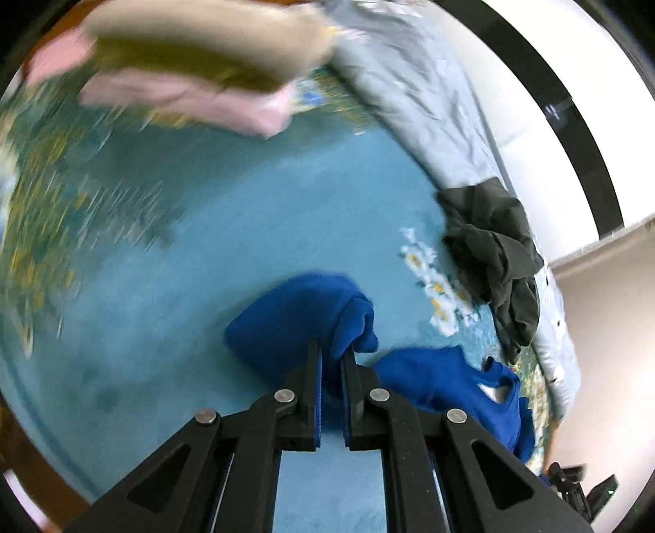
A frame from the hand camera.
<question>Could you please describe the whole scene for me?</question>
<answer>A dark two-fingered gripper is reaching over a bed-like surface covered in teal fabric with a floral pattern, and bright blue cloth lies at its fingertips. A stack of folded fabric in beige, olive and pink sits near the top, and a crumpled dark grey cloth lies to the right.</answer>
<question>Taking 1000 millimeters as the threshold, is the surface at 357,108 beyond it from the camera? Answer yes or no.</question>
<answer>no</answer>
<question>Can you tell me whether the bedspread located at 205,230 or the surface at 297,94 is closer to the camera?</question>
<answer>the bedspread located at 205,230</answer>
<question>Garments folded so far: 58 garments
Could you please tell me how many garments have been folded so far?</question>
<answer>So far, 58 garments have been folded.</answer>
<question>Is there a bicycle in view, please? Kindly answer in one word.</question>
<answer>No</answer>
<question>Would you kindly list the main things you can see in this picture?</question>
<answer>I can see a black gripper, bright blue cloth, a crumpled dark grey cloth, a stack of folded fabrics, and a teal floral cover.</answer>
